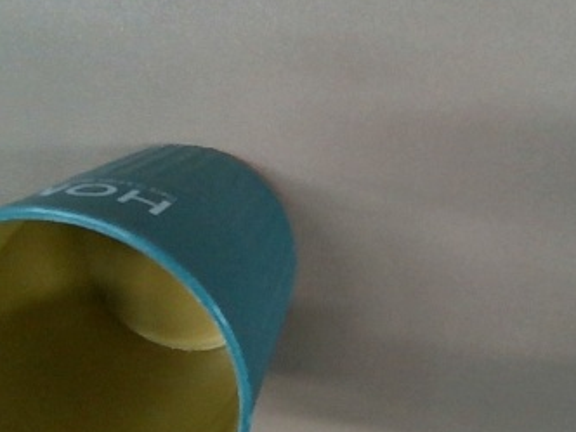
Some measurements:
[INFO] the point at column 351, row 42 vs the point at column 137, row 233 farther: The point at column 351, row 42
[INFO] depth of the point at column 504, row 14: 21 centimetres
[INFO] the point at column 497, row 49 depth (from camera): 21 centimetres
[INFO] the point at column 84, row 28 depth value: 23 centimetres
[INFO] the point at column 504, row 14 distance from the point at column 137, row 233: 13 centimetres
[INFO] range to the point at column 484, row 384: 24 centimetres
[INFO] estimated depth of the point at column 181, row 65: 23 centimetres
